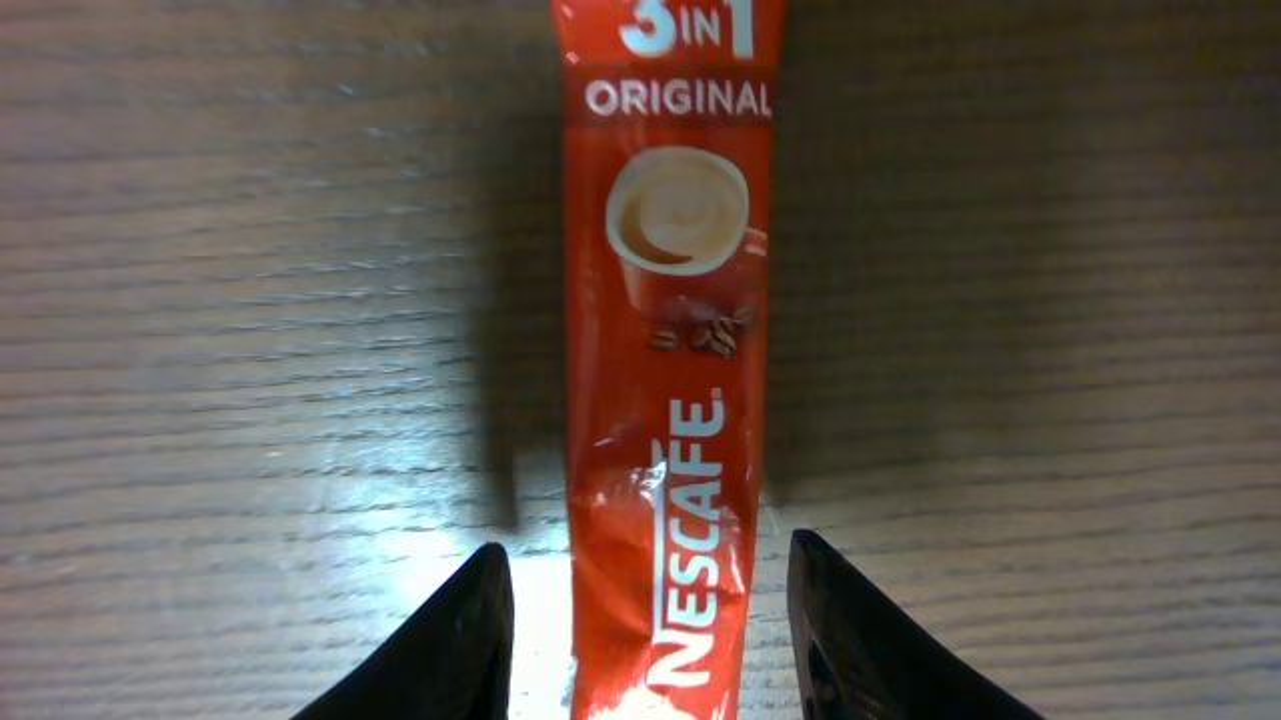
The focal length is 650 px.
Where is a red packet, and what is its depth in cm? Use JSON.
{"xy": [669, 59], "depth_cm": 7.8}
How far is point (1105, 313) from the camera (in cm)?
10.2
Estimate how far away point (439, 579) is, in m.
0.11
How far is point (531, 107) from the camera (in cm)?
9.0
